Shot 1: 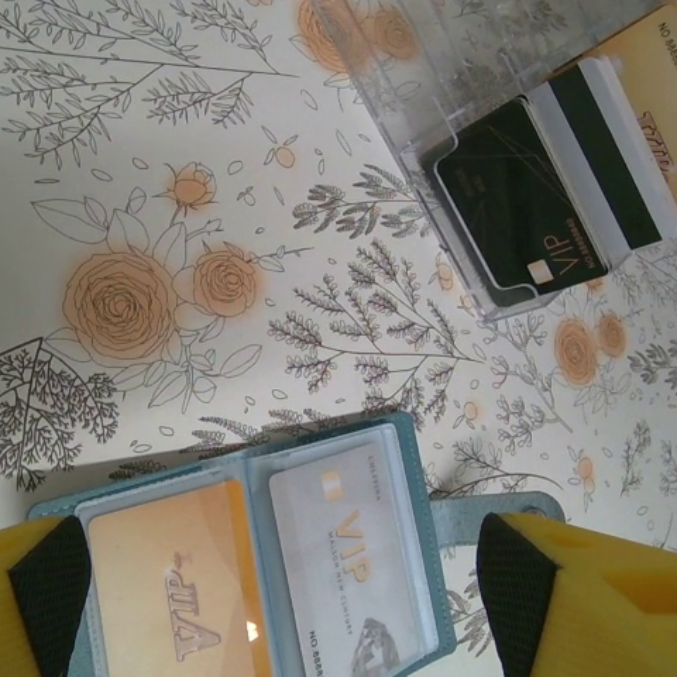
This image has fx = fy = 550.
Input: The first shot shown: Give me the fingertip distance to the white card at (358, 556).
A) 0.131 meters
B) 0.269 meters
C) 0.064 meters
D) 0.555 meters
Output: A
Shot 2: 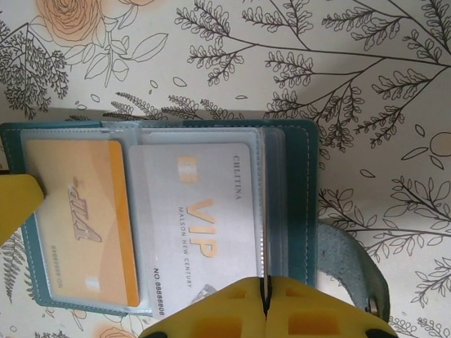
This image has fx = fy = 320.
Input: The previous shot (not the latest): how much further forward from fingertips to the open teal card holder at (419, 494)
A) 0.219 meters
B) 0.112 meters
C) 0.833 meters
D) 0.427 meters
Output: B
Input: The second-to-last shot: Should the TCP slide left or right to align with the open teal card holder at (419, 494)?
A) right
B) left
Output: A
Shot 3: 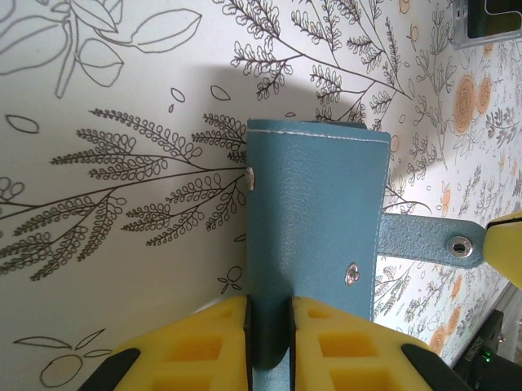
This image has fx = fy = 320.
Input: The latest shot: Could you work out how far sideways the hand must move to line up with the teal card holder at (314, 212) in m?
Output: Right 0.013 meters
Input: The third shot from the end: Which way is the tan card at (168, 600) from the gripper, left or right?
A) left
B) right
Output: A
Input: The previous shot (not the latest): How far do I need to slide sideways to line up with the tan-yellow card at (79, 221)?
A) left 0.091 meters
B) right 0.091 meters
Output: A
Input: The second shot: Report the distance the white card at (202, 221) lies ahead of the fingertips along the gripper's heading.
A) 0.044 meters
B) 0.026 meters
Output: A
